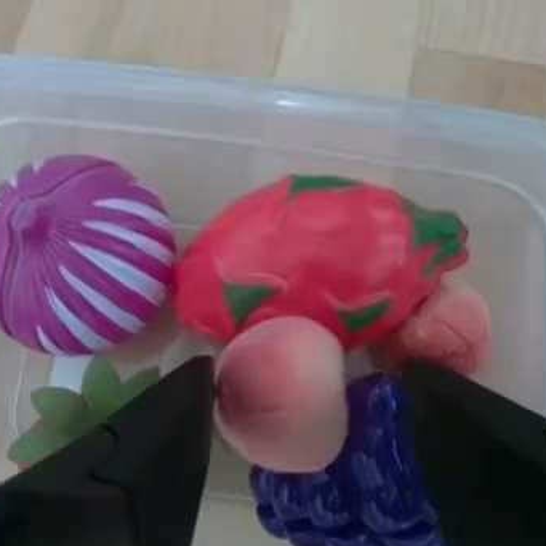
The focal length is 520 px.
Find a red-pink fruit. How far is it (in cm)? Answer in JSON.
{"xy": [317, 264], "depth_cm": 11.8}
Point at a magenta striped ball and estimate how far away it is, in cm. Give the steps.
Pixel: (69, 252)
Opposite edges: (20, 168), (124, 342)
Size in the image = √((124 - 20)² + (342 - 168)²) = 203 px
Physical size ≈ 5.2 cm
Depth = focal length × physical size / size in the image = 520 × 5.2 / 203 = 13.3 cm
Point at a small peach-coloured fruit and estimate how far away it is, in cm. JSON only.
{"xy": [282, 389], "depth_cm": 10.5}
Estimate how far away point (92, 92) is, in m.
0.158
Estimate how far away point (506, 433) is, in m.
0.070
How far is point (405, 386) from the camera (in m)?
0.104
